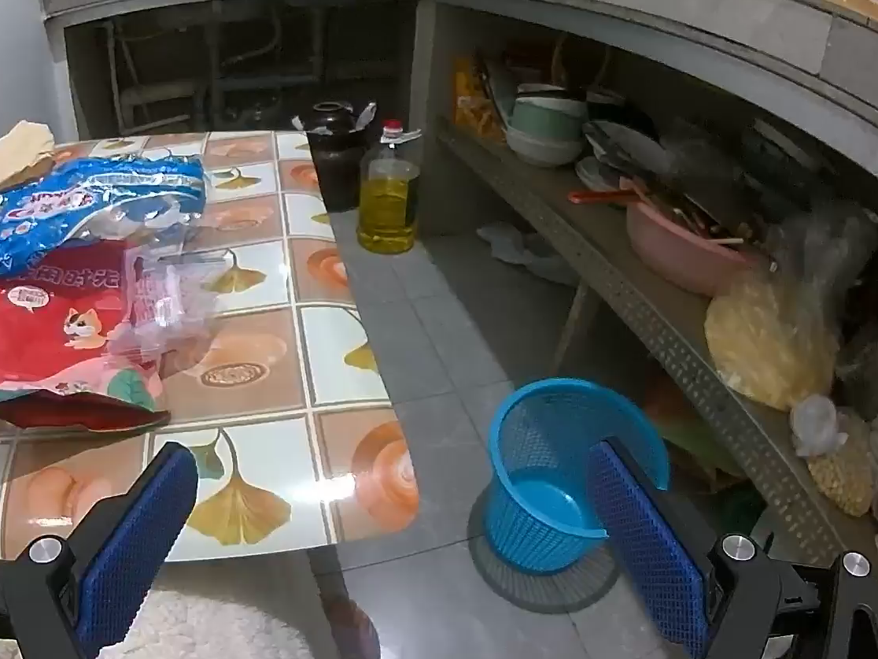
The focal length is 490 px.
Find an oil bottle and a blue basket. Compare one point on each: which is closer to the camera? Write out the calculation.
Oil bottle: at (391, 168), depth ≈ 118.6 cm
Blue basket: at (548, 431), depth ≈ 69.4 cm
Comparison: 69.4 < 118.6
Answer: blue basket
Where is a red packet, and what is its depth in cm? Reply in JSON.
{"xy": [37, 346], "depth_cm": 24.7}
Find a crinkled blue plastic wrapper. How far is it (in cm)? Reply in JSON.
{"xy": [90, 200], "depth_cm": 29.1}
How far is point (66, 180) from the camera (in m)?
0.303
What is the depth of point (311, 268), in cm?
37.9
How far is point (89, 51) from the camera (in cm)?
110.1
